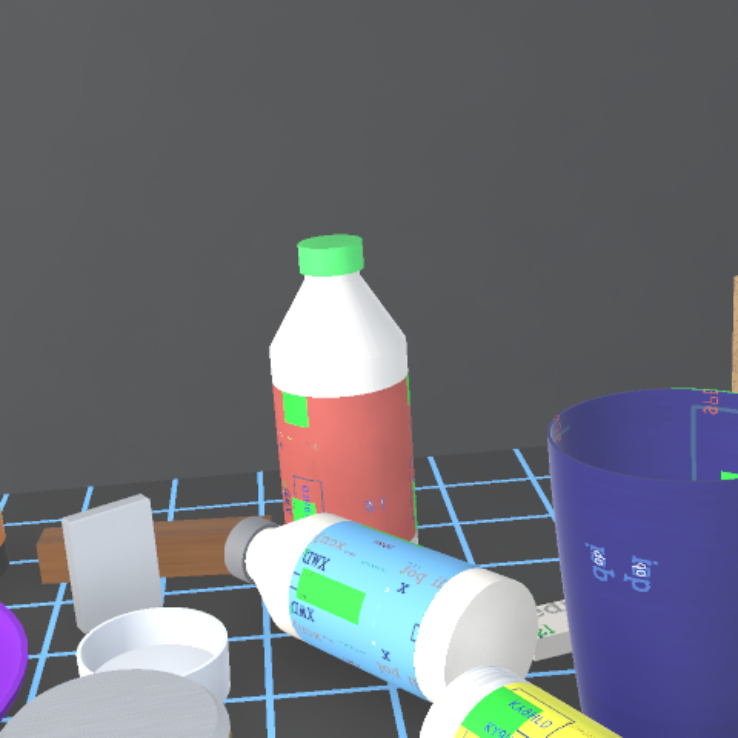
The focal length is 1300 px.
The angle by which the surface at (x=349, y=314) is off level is 58°.
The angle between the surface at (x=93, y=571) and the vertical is 0°.
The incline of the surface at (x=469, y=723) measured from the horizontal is 40°.
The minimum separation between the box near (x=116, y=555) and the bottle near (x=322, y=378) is 7 centimetres.
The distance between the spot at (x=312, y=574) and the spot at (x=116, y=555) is 11 centimetres.
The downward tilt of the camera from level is 18°.
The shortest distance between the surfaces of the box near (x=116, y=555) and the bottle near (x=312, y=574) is 3 centimetres.
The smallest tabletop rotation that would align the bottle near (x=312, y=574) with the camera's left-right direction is 44°.
